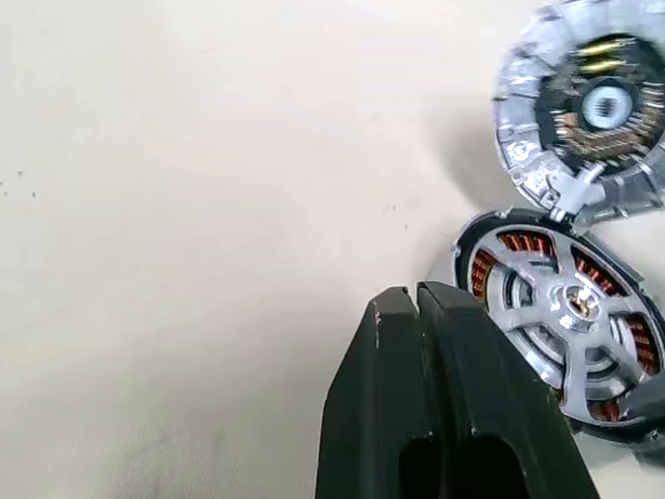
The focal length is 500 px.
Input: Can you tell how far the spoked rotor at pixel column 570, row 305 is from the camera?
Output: 16.7 centimeters
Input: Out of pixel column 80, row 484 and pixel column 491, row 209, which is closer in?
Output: pixel column 80, row 484
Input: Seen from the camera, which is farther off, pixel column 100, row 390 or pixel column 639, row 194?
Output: pixel column 639, row 194
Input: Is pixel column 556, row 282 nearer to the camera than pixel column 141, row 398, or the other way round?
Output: pixel column 141, row 398
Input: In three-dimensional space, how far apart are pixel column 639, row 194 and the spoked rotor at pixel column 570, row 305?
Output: 5.3 centimeters
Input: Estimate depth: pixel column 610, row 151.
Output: 17.9 centimeters
